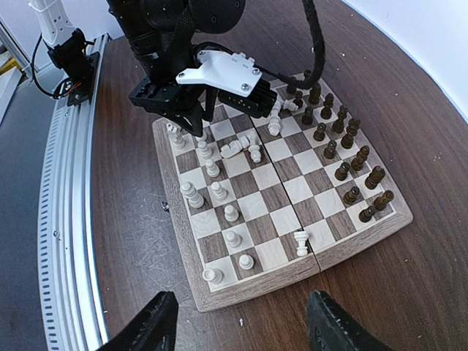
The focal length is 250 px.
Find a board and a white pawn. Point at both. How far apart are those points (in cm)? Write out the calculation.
Board: at (289, 193), depth ≈ 29.4 cm
White pawn: at (189, 191), depth ≈ 29.9 cm
Difference in the image plane ≈ 12.2 cm
Depth difference = 29.9 − 29.4 = 0.5 cm
Distance = √(difference in the image plane² + depth difference²) = √(12.2² + 0.5²) = 12.2 cm
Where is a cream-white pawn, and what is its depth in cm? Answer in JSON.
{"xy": [220, 193], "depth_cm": 29.1}
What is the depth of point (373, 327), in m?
0.228
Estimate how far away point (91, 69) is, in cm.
49.8
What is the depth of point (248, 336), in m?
0.244
